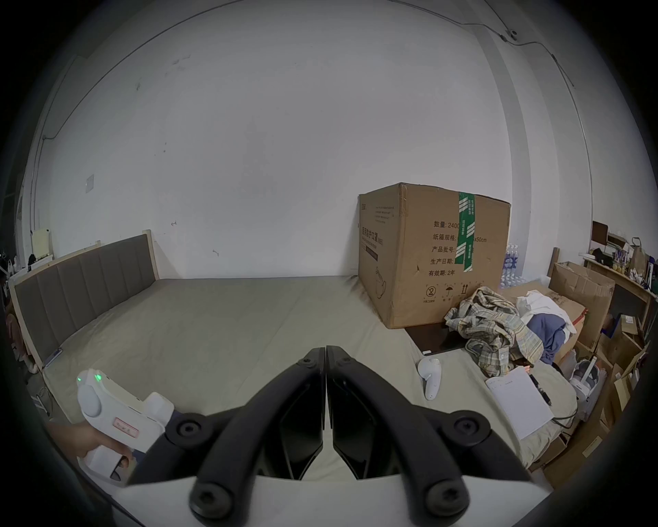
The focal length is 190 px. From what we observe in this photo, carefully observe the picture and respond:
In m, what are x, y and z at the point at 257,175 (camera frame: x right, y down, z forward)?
(-0.427, -0.527, 1.035)

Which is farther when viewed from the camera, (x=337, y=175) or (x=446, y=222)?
(x=337, y=175)

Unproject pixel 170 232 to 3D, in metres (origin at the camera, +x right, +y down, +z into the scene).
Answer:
(-1.139, -0.224, 1.081)

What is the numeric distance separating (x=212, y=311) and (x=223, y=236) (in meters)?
0.557

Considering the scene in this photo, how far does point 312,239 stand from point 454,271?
0.802 meters

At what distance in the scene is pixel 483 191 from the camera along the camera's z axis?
1119mm

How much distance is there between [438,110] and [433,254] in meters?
1.179

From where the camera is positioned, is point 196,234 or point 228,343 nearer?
point 228,343

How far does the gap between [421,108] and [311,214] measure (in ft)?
3.484

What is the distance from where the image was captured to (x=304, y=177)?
1.059m

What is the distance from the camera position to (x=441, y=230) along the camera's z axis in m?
0.567

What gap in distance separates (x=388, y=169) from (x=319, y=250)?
66.0 centimetres

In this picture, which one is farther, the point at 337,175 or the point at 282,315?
the point at 337,175

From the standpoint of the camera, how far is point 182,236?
43.21 inches

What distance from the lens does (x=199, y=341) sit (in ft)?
1.776

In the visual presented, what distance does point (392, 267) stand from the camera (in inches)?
25.02

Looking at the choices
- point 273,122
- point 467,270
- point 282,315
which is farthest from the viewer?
point 273,122

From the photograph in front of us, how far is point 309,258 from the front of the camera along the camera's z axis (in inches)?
47.06

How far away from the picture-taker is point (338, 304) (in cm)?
85.5

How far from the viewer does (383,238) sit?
28.49 inches

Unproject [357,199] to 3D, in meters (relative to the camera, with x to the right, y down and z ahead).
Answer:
(0.167, -0.387, 1.112)

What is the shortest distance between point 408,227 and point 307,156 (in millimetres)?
784

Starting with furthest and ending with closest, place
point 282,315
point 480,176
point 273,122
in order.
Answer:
point 480,176 > point 273,122 > point 282,315
